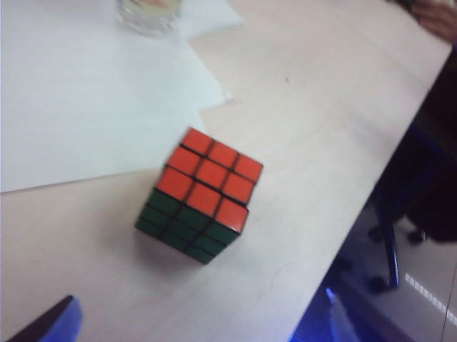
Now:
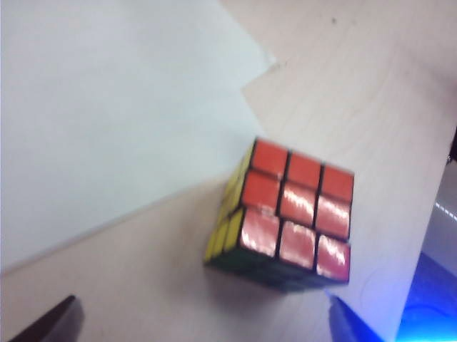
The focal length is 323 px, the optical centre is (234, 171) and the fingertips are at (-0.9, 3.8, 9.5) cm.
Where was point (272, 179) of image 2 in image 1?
[195, 154]
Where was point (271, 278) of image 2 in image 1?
[186, 240]
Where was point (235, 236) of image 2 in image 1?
[156, 185]
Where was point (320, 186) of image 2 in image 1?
[233, 166]
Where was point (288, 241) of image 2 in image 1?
[196, 195]
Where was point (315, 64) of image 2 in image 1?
[265, 105]
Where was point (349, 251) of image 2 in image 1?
[246, 213]
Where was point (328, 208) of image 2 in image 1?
[235, 181]
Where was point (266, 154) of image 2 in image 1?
[195, 138]
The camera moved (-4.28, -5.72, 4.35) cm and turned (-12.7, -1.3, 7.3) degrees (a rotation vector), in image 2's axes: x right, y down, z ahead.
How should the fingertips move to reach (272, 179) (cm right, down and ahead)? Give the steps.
Match in image 1: (195, 154)
Lens distortion: small
With the camera's turn undone = (195, 154) rotated by (12.7, 1.3, -7.3) degrees = (195, 85)
Shift in y = 85 - 179 = -94 px
Pixels from centre = 85 - 171 = -86 px
Depth = (focal length * move down - pixels from centre * move ahead) / shift = (323 * (-5.72) - (-86) * 4.35) / (-94) = (-1847.56 - (-374.1)) / (-94) = -1473.46 / (-94) = 15.7 cm
Right of the camera = (x - centre x) * depth / focal length = (272 - 234) * 15.7 / 323 = 1.8 cm
Down from the camera = (y - centre y) * depth / focal length = (179 - 171) * 15.7 / 323 = 0.4 cm
From the fingertips = (right, down, depth) - fingertips = (1.8, 0.4, 15.7) - (-0.9, 3.8, 9.5) = (2.7, -3.4, 6.2) cm
Between the fingers? no
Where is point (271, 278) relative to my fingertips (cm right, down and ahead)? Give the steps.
Match in image 1: (186, 240)
Lens distortion: small
With the camera's turn undone = (186, 240) rotated by (12.7, 1.3, -7.3) degrees = (199, 172)
Shift in y = 172 - 278 = -106 px
Pixels from centre = 172 - 171 = 1 px
Depth = (focal length * move down - pixels from centre * move ahead) / shift = (323 * (-5.72) - 1 * 4.35) / (-106) = (-1847.56 - 4.35) / (-106) = -1851.91 / (-106) = 17.5 cm
Right of the camera = (x - centre x) * depth / focal length = (271 - 234) * 17.5 / 323 = 2.0 cm
Down from the camera = (y - centre y) * depth / focal length = (278 - 171) * 17.5 / 323 = 5.8 cm
From the fingertips = (right, down, depth) - fingertips = (2.0, 5.8, 17.5) - (-0.9, 3.8, 9.5) = (2.9, 2.0, 8.0) cm
Between the fingers? no
